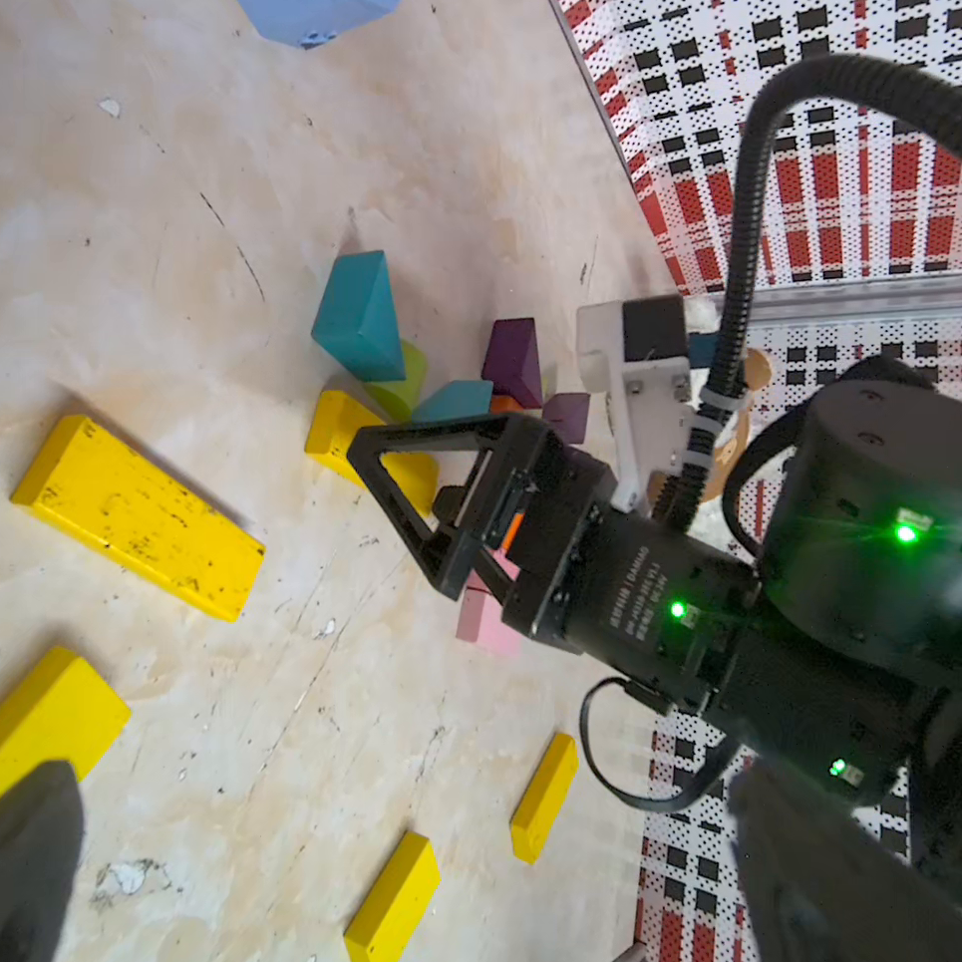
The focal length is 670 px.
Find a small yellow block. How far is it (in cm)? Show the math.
Pixel: (531, 823)
Edge pixels: (517, 856), (571, 738)
Apparent span = sqrt((571 - 517)^2 + (856 - 738)^2) = 130 px
Physical span ≈ 9.3 cm
Depth = focal length * physical span / apparent span = 670 * 9.3 / 130 = 47.9 cm
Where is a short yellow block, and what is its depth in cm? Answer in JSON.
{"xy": [346, 416], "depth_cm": 30.8}
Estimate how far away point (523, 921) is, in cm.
50.3
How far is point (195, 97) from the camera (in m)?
0.255
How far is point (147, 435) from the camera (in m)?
0.239
